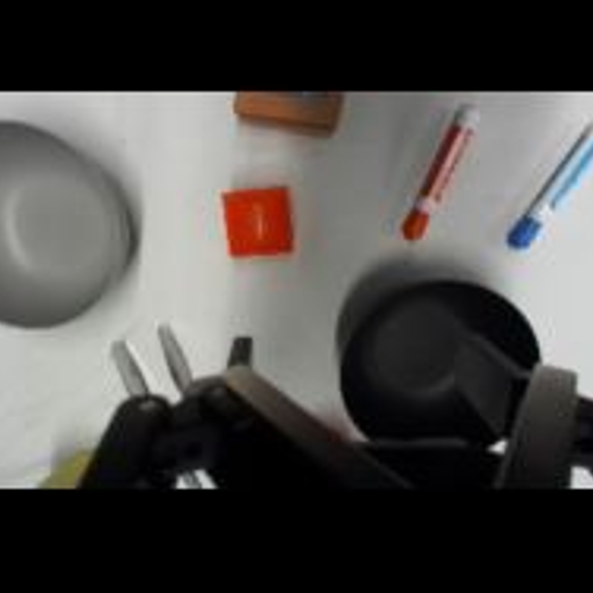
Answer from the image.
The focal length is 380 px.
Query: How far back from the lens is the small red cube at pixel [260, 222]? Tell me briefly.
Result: The depth of the small red cube at pixel [260, 222] is 32 cm.
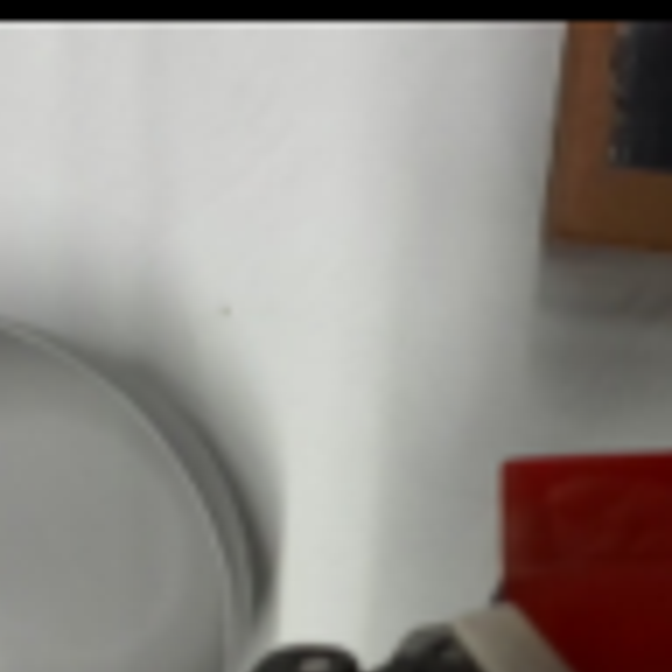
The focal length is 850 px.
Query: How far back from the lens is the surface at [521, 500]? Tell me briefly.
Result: The depth of the surface at [521, 500] is 14 cm.
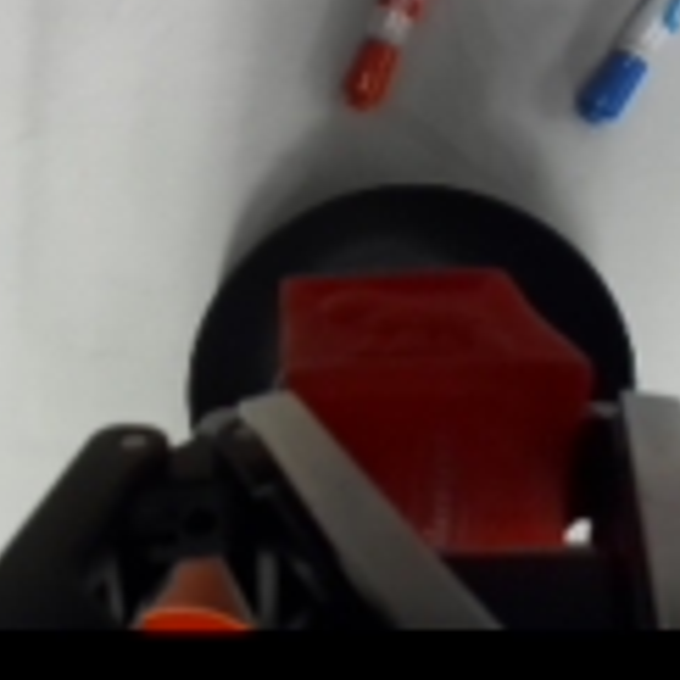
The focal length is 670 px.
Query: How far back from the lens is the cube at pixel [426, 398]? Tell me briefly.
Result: The depth of the cube at pixel [426, 398] is 12 cm.
